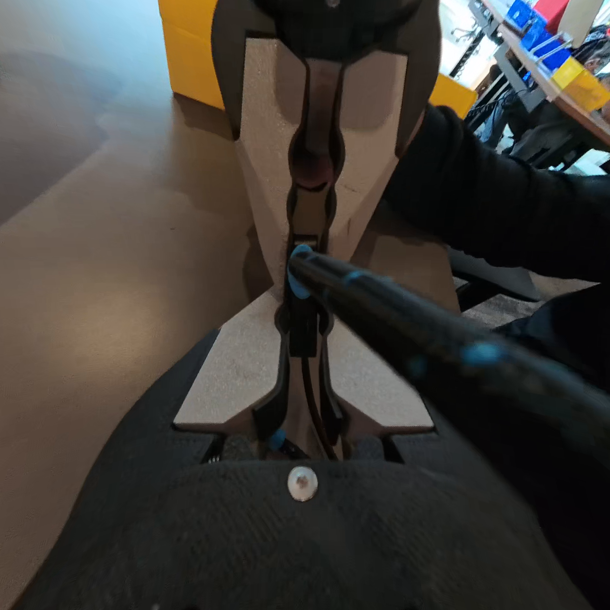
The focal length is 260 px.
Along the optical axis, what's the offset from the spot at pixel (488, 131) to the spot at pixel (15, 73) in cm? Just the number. -206.6
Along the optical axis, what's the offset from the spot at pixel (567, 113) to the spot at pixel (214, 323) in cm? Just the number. -123.6
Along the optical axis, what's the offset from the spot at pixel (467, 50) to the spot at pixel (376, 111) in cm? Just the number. -258.6
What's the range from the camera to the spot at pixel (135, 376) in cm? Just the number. 13.4
